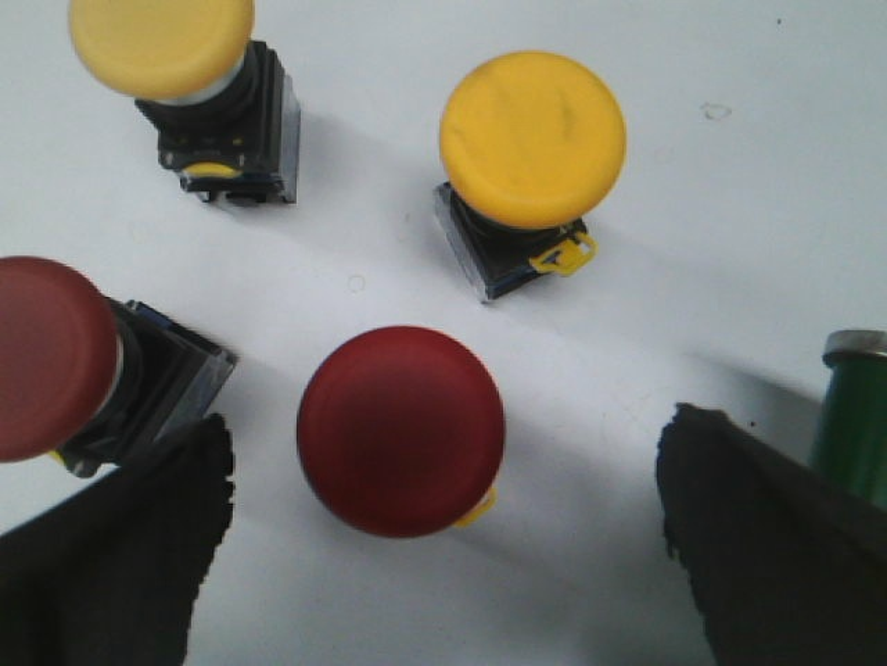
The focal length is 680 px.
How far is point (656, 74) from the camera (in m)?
0.22
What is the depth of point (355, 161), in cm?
21.5
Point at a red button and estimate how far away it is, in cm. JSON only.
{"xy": [402, 419], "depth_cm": 12.4}
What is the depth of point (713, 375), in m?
0.20
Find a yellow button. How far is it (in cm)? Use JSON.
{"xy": [531, 124], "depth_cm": 13.8}
